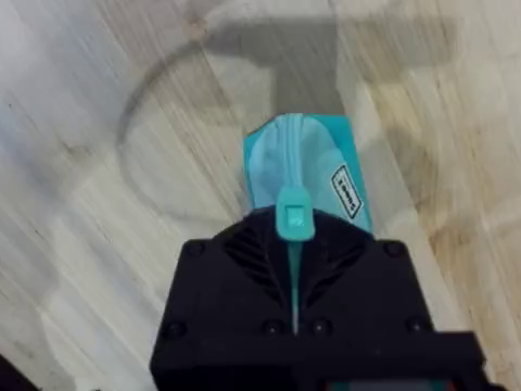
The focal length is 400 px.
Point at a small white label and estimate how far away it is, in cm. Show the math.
Pixel: (343, 185)
Opposite edges: (336, 170), (356, 214)
Span in pixels = sqrt((356 - 336)**2 + (214 - 170)**2) = 48 px
True span ~ 2.8 cm
Distance from the camera = focal length * true span / span in pixels = 400 * 2.8 / 48 = 23.3 cm
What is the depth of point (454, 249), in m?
0.340
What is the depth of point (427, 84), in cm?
28.4
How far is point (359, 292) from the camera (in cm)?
14.3
